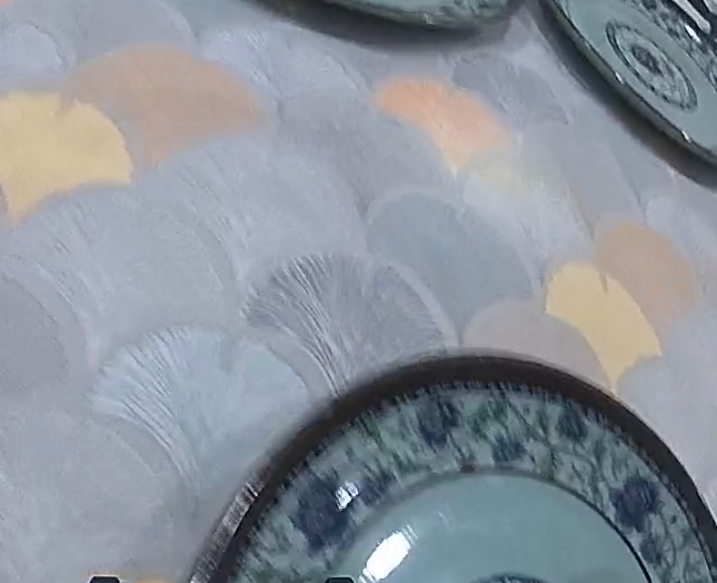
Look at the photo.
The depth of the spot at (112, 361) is 15 cm.
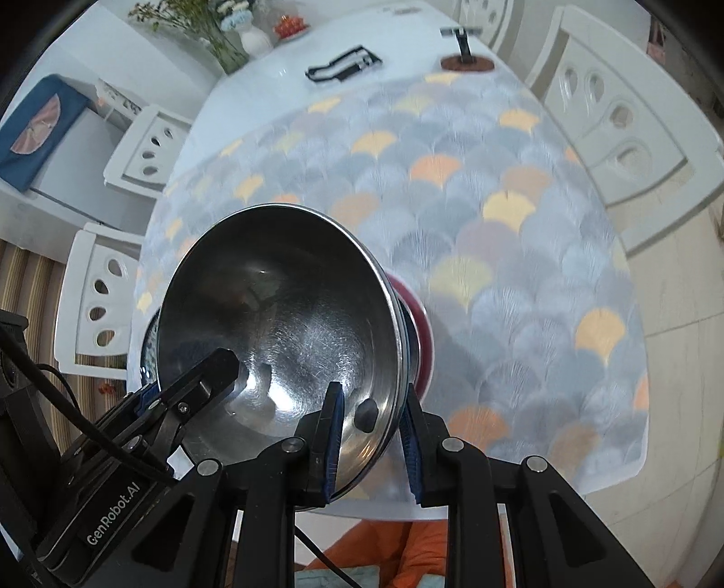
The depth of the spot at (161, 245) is 41 cm.
